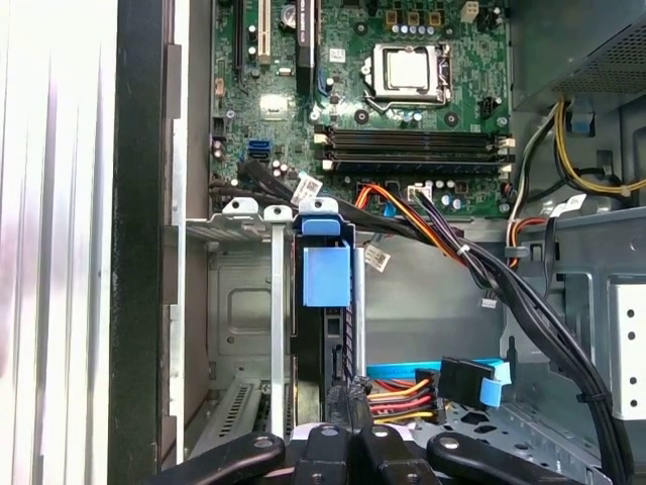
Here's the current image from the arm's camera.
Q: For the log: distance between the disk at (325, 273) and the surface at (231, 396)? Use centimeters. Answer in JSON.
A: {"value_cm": 15.5}
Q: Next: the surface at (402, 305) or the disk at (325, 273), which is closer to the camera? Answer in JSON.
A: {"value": "disk at (325, 273)"}
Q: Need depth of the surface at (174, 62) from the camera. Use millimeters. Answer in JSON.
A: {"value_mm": 164}
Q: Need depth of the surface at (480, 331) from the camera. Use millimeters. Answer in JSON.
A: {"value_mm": 340}
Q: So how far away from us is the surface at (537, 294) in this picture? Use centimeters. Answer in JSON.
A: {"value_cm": 24.9}
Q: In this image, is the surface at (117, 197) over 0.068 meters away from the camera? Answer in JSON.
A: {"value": true}
